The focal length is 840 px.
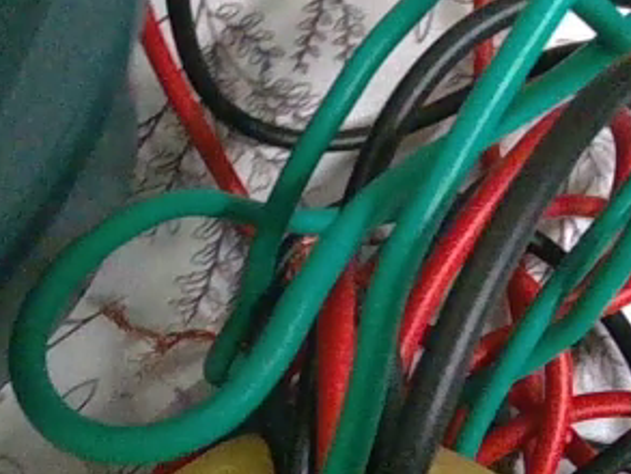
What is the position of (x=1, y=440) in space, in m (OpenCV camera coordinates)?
(-0.042, 0.027, 0.114)

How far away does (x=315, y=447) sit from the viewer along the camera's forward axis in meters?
0.083

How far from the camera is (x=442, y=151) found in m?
0.069

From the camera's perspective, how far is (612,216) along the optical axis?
8.9 cm

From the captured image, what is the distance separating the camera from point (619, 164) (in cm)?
11.2

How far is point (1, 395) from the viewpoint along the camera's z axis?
0.378ft

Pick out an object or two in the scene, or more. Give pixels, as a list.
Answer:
- cables (535, 207)

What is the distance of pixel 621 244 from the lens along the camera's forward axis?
9.0 centimetres

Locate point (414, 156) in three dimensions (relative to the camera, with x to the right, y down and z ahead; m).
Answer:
(0.009, -0.008, 0.080)

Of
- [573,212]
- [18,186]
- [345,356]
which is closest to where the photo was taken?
[18,186]

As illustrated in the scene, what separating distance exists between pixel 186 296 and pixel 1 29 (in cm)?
4.8

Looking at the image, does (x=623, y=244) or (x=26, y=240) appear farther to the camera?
(x=623, y=244)

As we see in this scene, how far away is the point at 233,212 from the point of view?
0.375 ft

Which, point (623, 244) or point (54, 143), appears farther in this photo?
point (623, 244)

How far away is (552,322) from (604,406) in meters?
0.016

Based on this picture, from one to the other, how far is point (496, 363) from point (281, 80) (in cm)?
5.6

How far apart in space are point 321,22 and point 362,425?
0.258 ft

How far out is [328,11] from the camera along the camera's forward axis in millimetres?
130
